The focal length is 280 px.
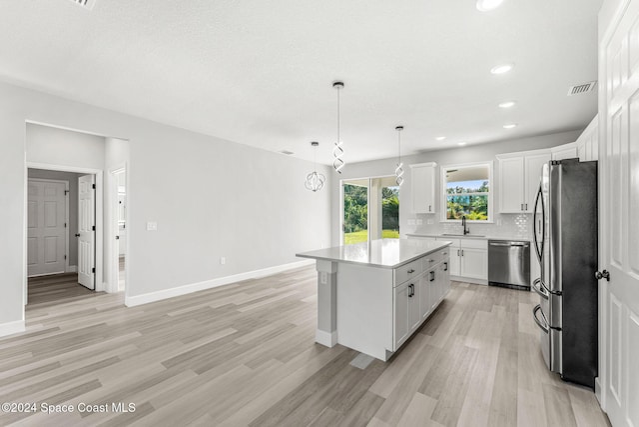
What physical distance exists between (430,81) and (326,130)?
80.2 inches

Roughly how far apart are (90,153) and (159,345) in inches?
157

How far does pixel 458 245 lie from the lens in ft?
17.9

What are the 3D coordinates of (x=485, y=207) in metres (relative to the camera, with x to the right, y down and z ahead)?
(3.30, -0.12, 5.55)

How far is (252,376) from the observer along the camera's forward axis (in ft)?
7.60

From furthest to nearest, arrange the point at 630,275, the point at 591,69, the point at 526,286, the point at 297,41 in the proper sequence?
the point at 526,286 > the point at 591,69 > the point at 297,41 > the point at 630,275

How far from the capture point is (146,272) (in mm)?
4215

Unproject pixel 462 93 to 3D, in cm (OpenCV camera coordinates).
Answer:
(169, -141, 331)

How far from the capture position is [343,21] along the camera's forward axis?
6.81ft

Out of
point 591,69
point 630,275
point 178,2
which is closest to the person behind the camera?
point 630,275

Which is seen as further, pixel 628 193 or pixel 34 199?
pixel 34 199

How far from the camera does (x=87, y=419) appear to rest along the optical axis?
6.03 feet

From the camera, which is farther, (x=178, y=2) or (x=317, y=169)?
(x=317, y=169)

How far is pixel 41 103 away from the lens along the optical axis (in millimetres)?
3320

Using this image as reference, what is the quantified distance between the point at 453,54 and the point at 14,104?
15.4ft

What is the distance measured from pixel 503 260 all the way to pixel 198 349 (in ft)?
16.4

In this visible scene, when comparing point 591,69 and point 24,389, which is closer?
point 24,389

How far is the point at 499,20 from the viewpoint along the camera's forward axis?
2059 millimetres

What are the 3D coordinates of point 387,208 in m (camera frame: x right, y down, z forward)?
(1.79, -0.13, 7.34)

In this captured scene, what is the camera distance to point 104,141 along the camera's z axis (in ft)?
16.6

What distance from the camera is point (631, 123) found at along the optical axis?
57.8 inches

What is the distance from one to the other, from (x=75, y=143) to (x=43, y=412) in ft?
14.6

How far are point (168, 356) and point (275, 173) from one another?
14.4 feet
